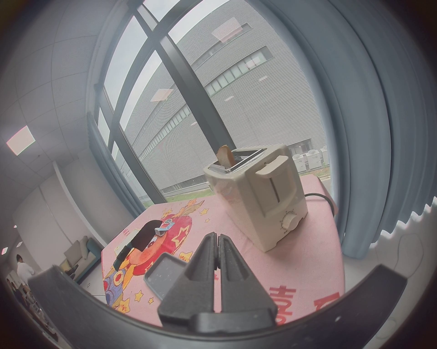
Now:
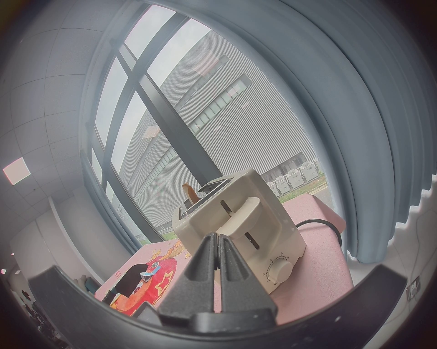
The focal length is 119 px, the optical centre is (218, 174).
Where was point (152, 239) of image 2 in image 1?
[156, 201]
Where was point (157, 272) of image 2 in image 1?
[172, 227]
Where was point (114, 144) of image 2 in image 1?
[125, 105]
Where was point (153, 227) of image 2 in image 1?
[158, 189]
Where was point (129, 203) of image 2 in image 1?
[136, 164]
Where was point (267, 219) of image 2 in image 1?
[289, 181]
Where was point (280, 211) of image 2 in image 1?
[298, 178]
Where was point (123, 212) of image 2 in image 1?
[128, 174]
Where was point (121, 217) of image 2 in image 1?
[126, 179]
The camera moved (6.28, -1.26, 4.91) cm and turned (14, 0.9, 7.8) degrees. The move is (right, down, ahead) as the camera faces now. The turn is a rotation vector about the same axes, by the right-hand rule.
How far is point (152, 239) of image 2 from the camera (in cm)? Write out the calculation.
Same point in image 1: (156, 201)
Lens distortion: too large to triangulate
Depth ≈ 145.4 cm
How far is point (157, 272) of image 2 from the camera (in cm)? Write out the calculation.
Same point in image 1: (172, 227)
Lens distortion: too large to triangulate
Depth ≈ 32.5 cm
